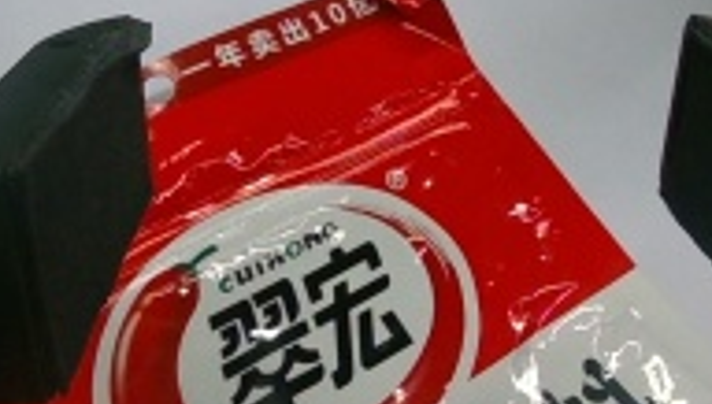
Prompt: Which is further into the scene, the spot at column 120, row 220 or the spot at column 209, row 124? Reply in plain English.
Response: The farther one is the spot at column 209, row 124.

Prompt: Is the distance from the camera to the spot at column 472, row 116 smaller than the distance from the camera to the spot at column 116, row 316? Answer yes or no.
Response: No.

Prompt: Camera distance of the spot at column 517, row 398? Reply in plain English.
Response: 175 millimetres from the camera.

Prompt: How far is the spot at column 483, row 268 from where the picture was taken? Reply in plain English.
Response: 191 millimetres from the camera.

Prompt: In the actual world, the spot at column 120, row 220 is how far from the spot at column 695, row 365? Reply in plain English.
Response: 137 millimetres

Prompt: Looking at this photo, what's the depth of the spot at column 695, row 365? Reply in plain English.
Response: 182 millimetres from the camera.

